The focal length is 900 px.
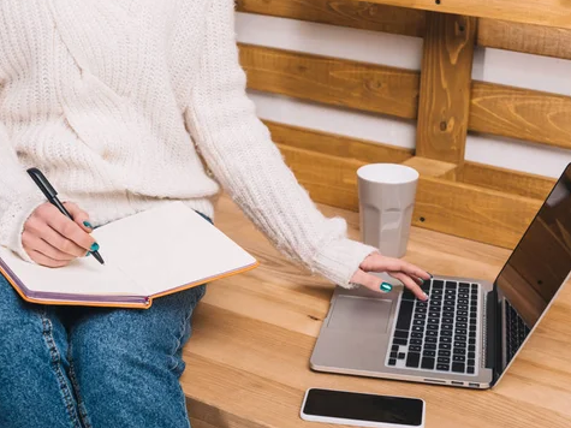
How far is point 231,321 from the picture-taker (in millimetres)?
1320

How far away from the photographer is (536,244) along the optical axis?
1208 mm

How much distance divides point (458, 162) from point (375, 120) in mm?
196

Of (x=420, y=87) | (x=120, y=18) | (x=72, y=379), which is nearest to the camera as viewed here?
(x=72, y=379)

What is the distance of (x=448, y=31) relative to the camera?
1547 millimetres

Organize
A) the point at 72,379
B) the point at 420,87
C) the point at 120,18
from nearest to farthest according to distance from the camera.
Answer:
1. the point at 72,379
2. the point at 120,18
3. the point at 420,87

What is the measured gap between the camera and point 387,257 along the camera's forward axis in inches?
50.2

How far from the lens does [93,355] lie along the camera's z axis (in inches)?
41.1

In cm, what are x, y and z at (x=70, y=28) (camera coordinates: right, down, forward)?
(-29, -25, 122)

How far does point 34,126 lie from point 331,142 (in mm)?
697

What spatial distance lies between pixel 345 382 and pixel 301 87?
791 mm

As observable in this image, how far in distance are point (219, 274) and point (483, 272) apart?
1.72 ft

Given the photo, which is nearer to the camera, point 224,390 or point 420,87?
point 224,390

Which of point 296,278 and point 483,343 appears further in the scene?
point 296,278

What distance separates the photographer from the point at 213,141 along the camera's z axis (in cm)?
134

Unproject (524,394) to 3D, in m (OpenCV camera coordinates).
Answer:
(0.30, 0.23, 1.14)

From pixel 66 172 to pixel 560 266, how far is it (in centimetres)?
68

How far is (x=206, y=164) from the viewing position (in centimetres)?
140

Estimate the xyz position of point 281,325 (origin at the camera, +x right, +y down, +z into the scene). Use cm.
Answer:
(-1, 16, 130)

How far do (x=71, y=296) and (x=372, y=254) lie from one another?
1.48ft

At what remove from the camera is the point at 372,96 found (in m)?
1.71

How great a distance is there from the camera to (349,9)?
167cm
